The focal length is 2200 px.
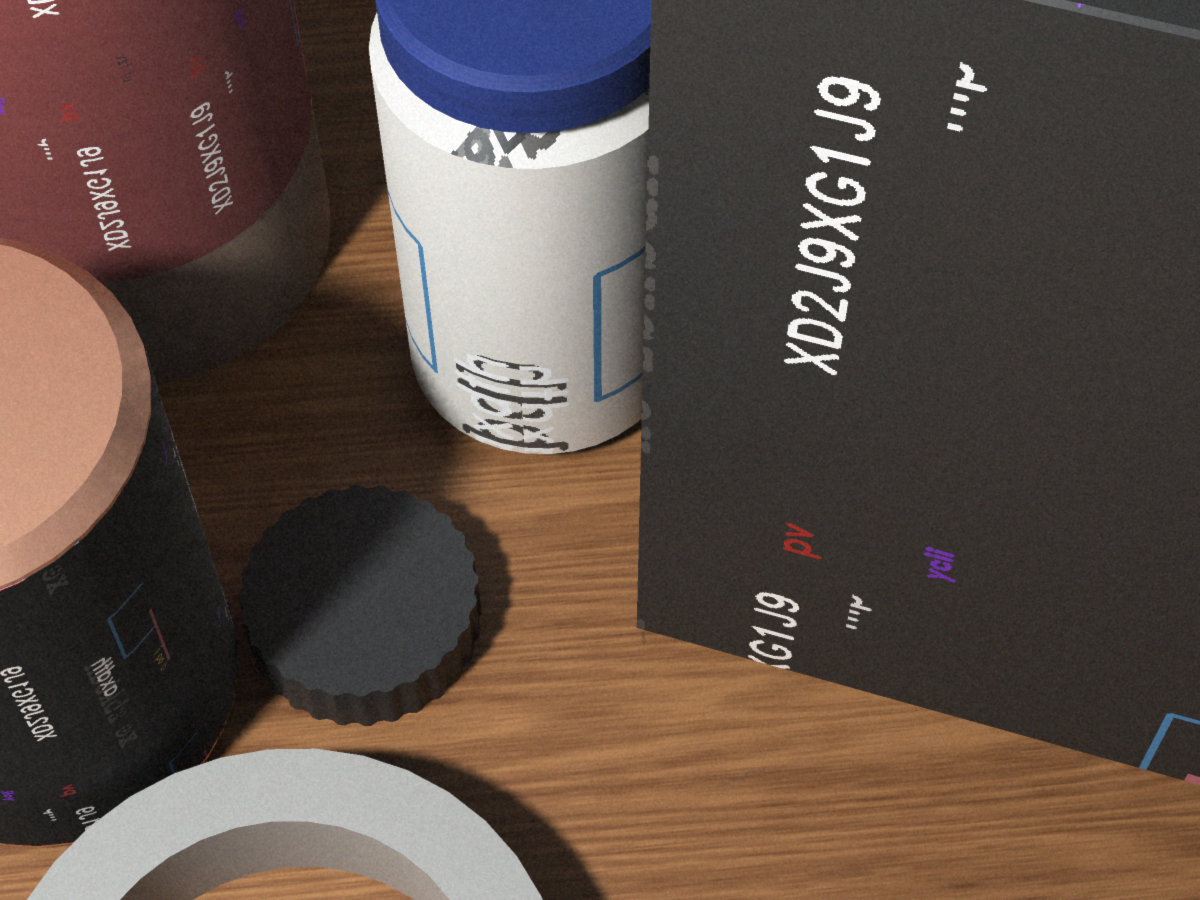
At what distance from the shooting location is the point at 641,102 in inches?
15.70

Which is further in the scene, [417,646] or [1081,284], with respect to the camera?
[417,646]

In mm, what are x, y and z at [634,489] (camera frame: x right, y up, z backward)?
(8, -9, -481)

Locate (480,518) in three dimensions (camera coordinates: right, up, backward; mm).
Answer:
(-26, -15, -477)

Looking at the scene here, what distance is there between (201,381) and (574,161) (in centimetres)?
13.7

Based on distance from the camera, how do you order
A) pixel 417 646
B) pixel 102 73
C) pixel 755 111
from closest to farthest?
pixel 755 111, pixel 102 73, pixel 417 646

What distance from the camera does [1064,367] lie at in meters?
0.341

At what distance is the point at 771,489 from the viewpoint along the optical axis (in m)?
0.399

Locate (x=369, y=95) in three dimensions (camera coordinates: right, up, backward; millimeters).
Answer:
(-57, 87, -540)

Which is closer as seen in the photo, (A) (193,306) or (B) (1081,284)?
(B) (1081,284)

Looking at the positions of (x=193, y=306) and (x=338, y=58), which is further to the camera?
(x=338, y=58)

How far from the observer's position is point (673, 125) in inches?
12.66

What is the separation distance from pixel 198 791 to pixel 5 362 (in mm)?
98

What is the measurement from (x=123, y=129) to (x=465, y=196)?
71 mm

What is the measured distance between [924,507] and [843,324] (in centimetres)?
5.2

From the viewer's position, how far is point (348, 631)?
44.7 cm

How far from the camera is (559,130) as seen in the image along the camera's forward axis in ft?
1.281

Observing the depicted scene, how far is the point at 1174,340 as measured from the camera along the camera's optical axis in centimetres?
32.8

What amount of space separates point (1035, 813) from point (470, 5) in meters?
0.195

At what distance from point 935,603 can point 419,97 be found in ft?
0.442

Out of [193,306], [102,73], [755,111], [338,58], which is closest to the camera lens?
[755,111]

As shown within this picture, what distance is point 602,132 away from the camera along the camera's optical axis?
15.58 inches

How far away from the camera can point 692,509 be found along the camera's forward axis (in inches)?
16.29
